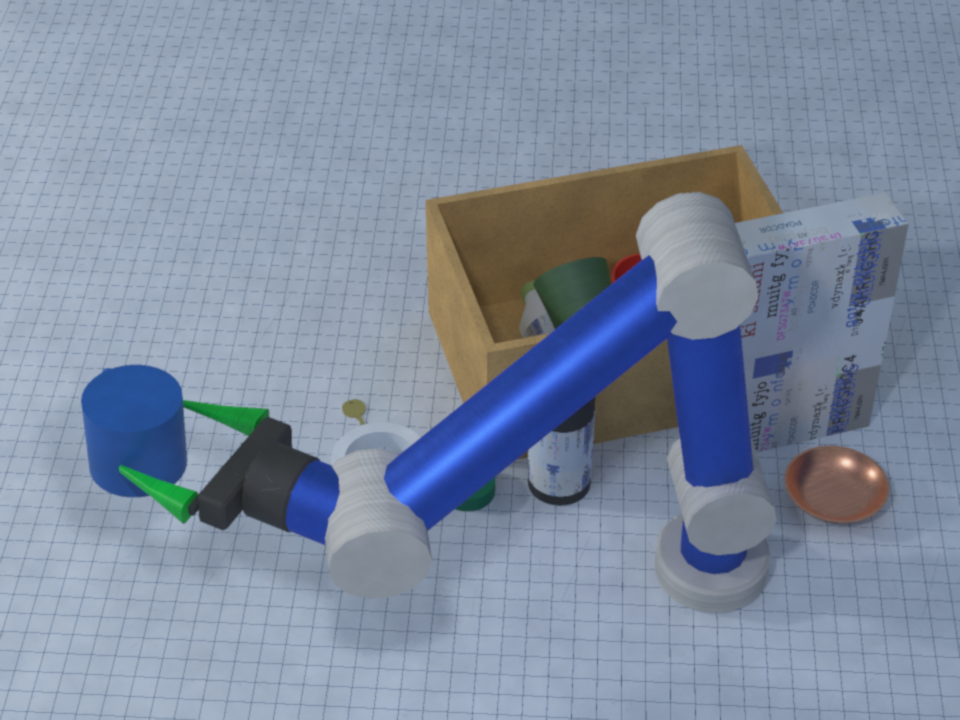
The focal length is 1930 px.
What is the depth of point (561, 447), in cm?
199.9
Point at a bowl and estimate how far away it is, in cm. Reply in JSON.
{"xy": [836, 484], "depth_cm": 207.8}
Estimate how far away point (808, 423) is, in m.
2.110
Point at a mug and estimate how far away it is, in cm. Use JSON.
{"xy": [134, 427], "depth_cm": 170.1}
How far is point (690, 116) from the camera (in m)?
2.565
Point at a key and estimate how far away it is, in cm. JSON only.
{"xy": [354, 409], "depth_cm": 216.4}
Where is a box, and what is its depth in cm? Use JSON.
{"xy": [818, 316], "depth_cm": 199.7}
